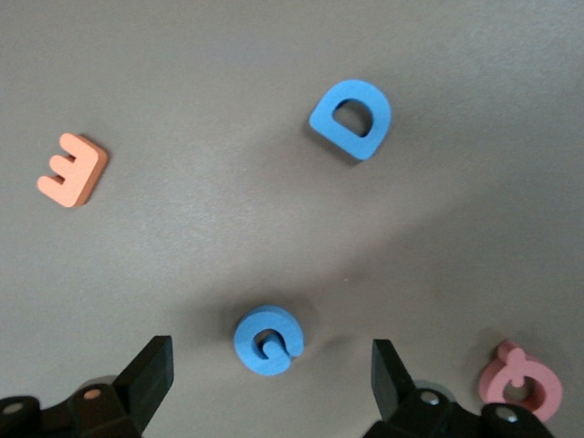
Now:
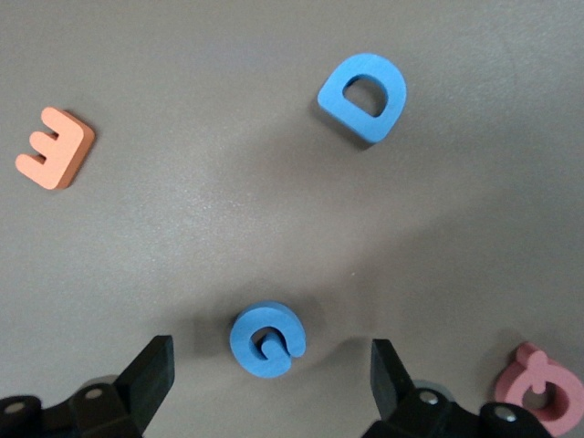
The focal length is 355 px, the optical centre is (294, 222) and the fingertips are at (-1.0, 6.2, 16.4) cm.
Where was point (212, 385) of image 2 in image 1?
[217, 382]
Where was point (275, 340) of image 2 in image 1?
[275, 341]
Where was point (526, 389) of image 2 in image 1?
[506, 383]
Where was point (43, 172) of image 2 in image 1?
[62, 191]
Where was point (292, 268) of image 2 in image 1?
[290, 275]
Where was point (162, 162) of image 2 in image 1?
[169, 180]
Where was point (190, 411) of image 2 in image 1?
[198, 406]
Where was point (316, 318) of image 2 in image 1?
[312, 319]
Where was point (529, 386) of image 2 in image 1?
[509, 380]
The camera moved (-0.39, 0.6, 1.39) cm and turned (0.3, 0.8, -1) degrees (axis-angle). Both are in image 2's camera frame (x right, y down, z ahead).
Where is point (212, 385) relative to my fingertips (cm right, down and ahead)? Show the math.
Match in image 1: (217, 382)
Lens distortion: small
Corrected for the turn = (217, 382) rotated by (-0.3, -0.8, 1) degrees = (209, 383)
Shift in x = 209 - 212 = -3 px, too small to triangulate
Depth by eye ≈ 16.4 cm
Right of the camera = (x - centre x) · depth / focal length = (212 - 294) · 16.4 / 355 = -3.8 cm
Down from the camera = (y - centre y) · depth / focal length = (385 - 222) · 16.4 / 355 = 7.5 cm
Offset = (right, down, depth) - fingertips = (-3.8, 7.5, 16.4) - (-1.0, 6.2, 16.4) = (-2.8, 1.3, 0.0) cm
Is that point where the fingertips would close? maybe
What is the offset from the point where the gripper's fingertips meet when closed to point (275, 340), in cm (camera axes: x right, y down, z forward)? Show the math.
Match in image 1: (275, 341)
Lens distortion: small
Corrected for the turn = (275, 341) rotated by (-0.3, -0.8, 1) degrees = (268, 343)
Shift in x = 268 - 275 = -7 px, too small to triangulate
Depth by eye ≈ 15.3 cm
Right of the camera = (x - centre x) · depth / focal length = (275 - 294) · 15.3 / 355 = -0.8 cm
Down from the camera = (y - centre y) · depth / focal length = (340 - 222) · 15.3 / 355 = 5.1 cm
Offset = (right, down, depth) - fingertips = (-0.8, 5.1, 15.3) - (-1.0, 6.2, 16.4) = (0.2, -1.1, -1.1) cm
Is that point where the fingertips would close? maybe
